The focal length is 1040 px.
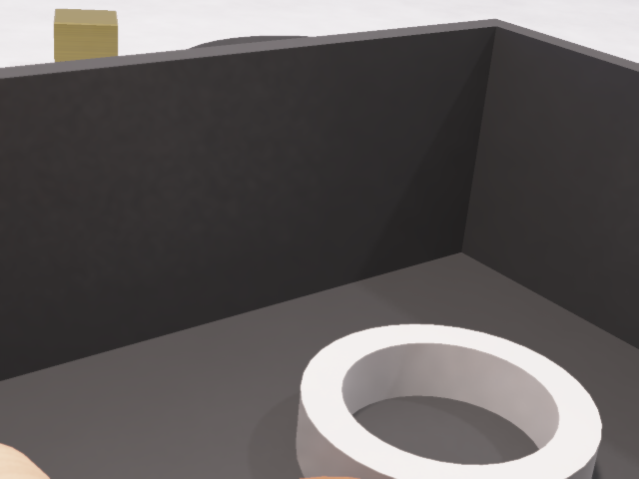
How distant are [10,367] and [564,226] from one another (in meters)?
0.249

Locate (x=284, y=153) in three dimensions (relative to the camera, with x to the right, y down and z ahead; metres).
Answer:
(-0.015, -0.036, 0.434)

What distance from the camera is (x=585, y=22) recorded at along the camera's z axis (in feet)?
3.609

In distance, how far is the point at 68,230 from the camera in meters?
0.384

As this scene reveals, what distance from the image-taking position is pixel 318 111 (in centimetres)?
43.7

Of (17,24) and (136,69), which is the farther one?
(17,24)

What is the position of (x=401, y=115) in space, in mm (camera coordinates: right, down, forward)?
(37, -56, 468)

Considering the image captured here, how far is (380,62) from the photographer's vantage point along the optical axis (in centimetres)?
44.8

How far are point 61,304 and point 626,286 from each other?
0.786 feet

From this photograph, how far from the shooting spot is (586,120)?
453mm

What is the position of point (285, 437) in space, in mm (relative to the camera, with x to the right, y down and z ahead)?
(-12, 71, 374)

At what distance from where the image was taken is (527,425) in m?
0.387

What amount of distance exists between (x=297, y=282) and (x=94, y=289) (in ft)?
0.333

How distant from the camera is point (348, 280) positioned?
489 mm

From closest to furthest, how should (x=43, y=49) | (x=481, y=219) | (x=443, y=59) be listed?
(x=443, y=59)
(x=481, y=219)
(x=43, y=49)

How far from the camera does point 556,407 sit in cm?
36.4

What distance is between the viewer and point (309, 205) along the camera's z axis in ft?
1.490

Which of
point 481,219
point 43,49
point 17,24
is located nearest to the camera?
point 481,219

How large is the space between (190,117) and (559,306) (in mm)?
200

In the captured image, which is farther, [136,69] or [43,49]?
[43,49]

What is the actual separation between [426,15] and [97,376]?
75.0 cm

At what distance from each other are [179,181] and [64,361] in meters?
0.084
